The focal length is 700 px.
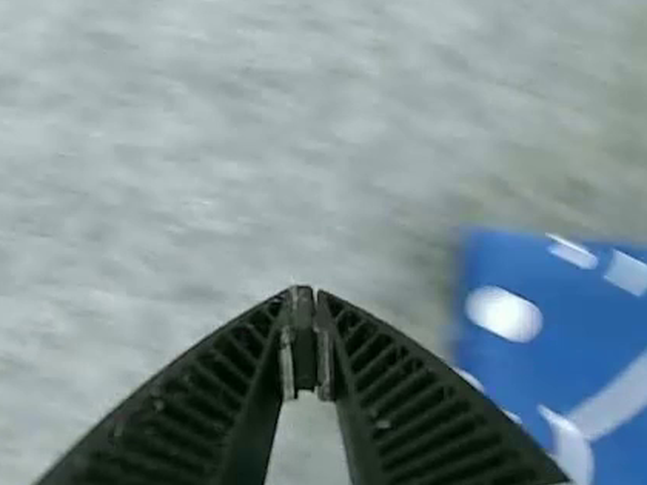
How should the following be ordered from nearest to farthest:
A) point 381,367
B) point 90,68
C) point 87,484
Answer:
1. point 87,484
2. point 381,367
3. point 90,68

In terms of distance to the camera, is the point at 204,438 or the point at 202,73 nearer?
the point at 204,438

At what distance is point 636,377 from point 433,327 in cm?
5.0

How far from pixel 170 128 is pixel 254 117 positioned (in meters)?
0.020

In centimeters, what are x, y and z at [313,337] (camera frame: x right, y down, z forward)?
(-0.2, 1.6, 12.0)

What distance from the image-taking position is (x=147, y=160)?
0.168 meters

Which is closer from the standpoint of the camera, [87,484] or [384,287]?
[87,484]

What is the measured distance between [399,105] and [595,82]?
0.053 metres

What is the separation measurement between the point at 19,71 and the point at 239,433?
11.2 cm

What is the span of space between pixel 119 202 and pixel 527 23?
11.0 cm

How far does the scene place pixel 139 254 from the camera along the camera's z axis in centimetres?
17.0

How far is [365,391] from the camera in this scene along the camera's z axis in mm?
101

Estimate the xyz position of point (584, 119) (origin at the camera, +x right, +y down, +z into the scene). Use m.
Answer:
(0.068, -0.032, 0.179)

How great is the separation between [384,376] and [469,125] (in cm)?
9.1

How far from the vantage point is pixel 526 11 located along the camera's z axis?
17.2cm

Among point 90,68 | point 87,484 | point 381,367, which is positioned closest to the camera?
point 87,484

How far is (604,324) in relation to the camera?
0.173 metres

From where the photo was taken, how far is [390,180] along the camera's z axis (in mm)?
174

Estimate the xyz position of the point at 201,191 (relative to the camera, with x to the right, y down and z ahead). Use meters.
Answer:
(-0.030, -0.012, 0.170)

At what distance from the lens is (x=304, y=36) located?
0.168 m

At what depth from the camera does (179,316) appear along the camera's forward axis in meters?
0.173

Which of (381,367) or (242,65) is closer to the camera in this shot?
(381,367)

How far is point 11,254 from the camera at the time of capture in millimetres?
168
